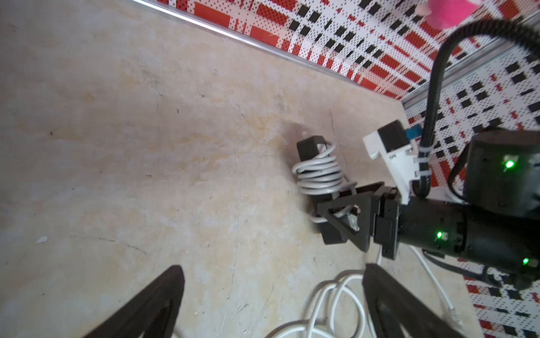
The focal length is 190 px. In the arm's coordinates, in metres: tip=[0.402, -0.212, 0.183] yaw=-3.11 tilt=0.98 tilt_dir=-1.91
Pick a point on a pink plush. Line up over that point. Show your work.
Pink plush: pixel (445, 13)
Where the gripper would land: (207, 264)
Error right in the picture ≈ 0.286 m
Error up in the picture ≈ 0.342 m
Picture right, in the arm's axes = (cos(yaw), sin(yaw)) = (cos(-3.11), sin(-3.11)) = (-1.000, -0.032)
Picture up, in the arm's axes = (-sin(yaw), cos(yaw)) = (0.032, -1.000)
Move = error right × picture right + error up × picture up = 0.286 × (-1.000, -0.032) + 0.342 × (0.032, -1.000) = (-0.275, -0.351) m
Goal = tip + move = (0.402, -0.212) + (-0.275, -0.351) = (0.127, -0.563) m
Length of the move = √((-0.275)² + (-0.351)²) = 0.446 m
Lined up to begin with (within 0.02 m)? 0.446 ≥ 0.02, so no
